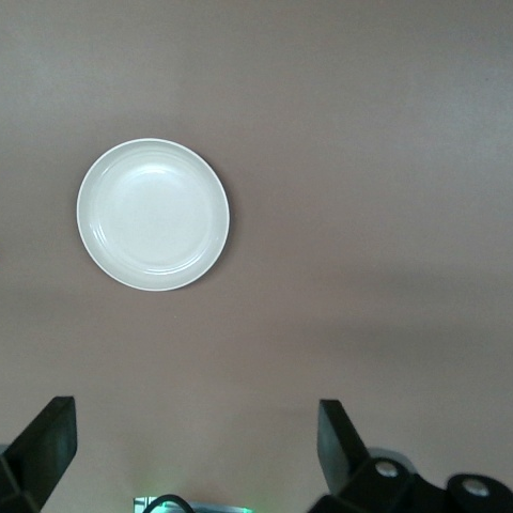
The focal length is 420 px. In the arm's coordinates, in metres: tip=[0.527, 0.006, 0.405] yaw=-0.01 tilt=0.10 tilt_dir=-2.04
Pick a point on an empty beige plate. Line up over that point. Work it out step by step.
Empty beige plate: pixel (153, 214)
Going straight down, the gripper lands at: (231, 239)
Offset right in the picture ≈ -0.102 m
Offset up in the picture ≈ 0.036 m
Picture right, in the arm's axes = (cos(yaw), sin(yaw)) = (cos(-0.01), sin(-0.01)) = (1.000, -0.010)
Picture up, in the arm's axes = (-sin(yaw), cos(yaw)) = (0.010, 1.000)
Move = offset right * picture right + offset up * picture up = -0.102 * (1.000, -0.010) + 0.036 * (0.010, 1.000) = (-0.102, 0.037) m
Target = tip + move = (0.527, 0.006) + (-0.102, 0.037) = (0.425, 0.043) m
Distance to move = sqrt((-0.102)^2 + 0.037^2) = 0.109 m
Already lined up (within 0.02 m)? 0.109 >= 0.02, so no
